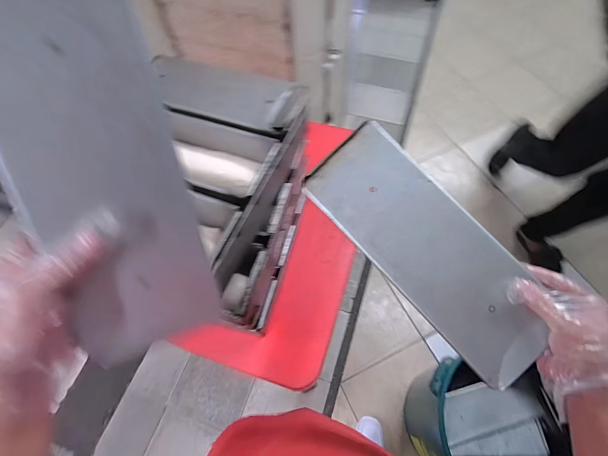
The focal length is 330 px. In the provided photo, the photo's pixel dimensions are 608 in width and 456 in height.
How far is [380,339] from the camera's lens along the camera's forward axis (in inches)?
55.36

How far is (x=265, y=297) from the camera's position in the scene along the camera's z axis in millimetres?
696

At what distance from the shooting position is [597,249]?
1.570 m

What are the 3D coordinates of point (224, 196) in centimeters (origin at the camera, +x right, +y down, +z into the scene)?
(-11.1, -4.4, 45.8)

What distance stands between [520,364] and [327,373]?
1094 mm

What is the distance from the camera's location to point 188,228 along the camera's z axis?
303 mm

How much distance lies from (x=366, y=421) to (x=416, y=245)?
1.136 metres

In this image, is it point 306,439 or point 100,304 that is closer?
point 100,304

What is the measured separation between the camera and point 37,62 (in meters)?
0.230

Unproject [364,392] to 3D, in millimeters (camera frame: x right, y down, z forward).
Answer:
(244, 665, 1321)

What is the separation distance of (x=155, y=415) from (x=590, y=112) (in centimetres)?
196.7

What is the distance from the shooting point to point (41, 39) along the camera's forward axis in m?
0.231

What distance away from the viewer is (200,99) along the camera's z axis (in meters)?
0.579

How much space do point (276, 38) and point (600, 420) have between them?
37.48 inches

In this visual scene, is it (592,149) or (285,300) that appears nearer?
(285,300)

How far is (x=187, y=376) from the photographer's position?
137.7 cm

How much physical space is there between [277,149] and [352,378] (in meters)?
1.155

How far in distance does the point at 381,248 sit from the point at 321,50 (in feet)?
3.524

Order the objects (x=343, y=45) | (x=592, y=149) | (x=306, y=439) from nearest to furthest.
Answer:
(x=306, y=439) < (x=592, y=149) < (x=343, y=45)

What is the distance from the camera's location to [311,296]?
818 mm

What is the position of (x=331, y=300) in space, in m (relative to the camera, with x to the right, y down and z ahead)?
(0.068, 0.180, 0.805)

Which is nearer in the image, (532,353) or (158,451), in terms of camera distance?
(532,353)

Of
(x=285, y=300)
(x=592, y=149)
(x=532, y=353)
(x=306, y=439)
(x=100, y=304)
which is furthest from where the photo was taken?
(x=592, y=149)
